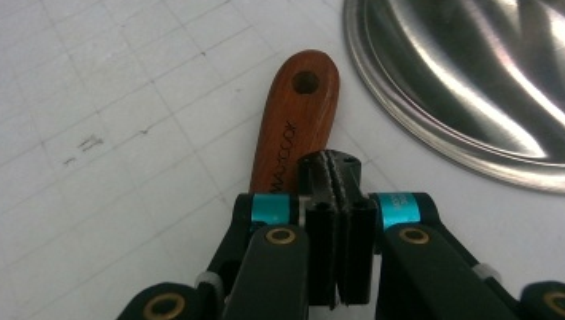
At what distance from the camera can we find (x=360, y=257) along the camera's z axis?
7.2 cm

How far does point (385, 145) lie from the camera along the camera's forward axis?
0.12 m

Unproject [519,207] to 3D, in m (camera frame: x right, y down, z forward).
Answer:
(0.075, 0.015, 0.106)

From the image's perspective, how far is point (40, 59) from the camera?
6.01 inches

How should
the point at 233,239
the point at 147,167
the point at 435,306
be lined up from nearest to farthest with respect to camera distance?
the point at 435,306 < the point at 233,239 < the point at 147,167

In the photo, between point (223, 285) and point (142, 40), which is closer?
point (223, 285)

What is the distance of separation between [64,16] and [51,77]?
3.6cm

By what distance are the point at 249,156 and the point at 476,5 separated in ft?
0.35

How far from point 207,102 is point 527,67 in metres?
0.12

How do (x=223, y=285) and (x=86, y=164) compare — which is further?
(x=86, y=164)

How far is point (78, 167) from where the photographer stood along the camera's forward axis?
0.13 m

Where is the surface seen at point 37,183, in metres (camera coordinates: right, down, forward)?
(-0.089, 0.009, 0.126)

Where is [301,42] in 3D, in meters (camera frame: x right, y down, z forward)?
(0.008, -0.048, 0.143)

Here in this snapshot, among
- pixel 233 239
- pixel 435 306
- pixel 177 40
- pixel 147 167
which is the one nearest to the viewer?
pixel 435 306

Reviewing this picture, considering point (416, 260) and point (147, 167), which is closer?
point (416, 260)

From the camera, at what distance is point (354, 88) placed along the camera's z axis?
131 millimetres

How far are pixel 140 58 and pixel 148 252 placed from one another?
8.3cm

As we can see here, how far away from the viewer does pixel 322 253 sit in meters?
0.07

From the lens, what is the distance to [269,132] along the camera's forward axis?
108 millimetres

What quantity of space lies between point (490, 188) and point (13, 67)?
0.20 m

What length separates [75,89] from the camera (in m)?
0.14

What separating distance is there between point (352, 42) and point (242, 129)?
5.7 cm

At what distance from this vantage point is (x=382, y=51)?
0.13 m
